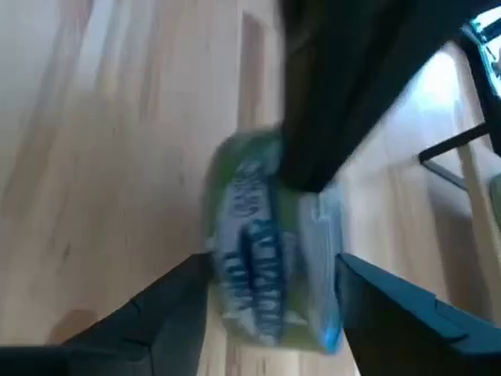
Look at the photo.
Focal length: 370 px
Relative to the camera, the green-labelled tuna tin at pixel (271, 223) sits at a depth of 4 inches.
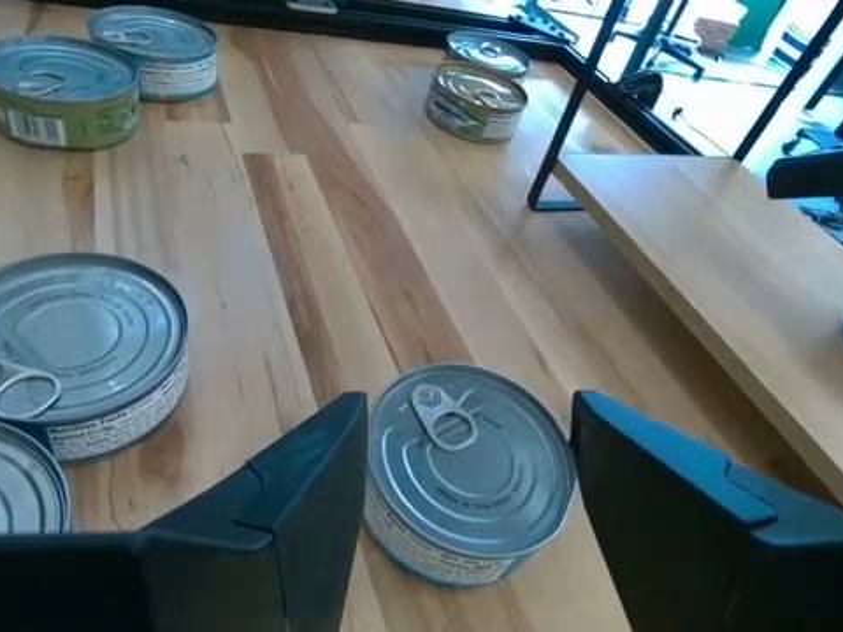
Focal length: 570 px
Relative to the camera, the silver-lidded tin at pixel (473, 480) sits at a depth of 9 inches.
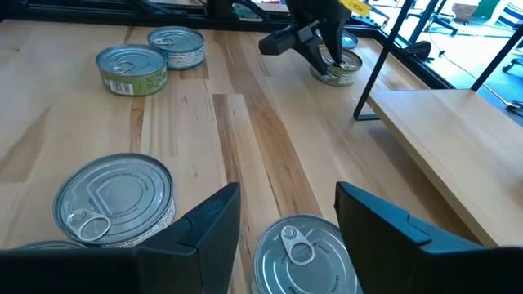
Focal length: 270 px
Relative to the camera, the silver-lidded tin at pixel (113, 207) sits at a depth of 8 inches.
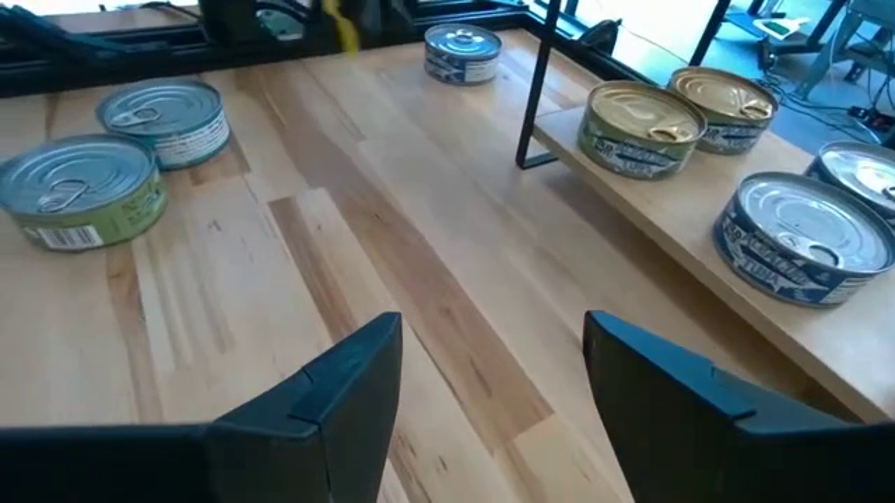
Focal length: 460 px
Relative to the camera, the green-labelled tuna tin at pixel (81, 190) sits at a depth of 11 inches.
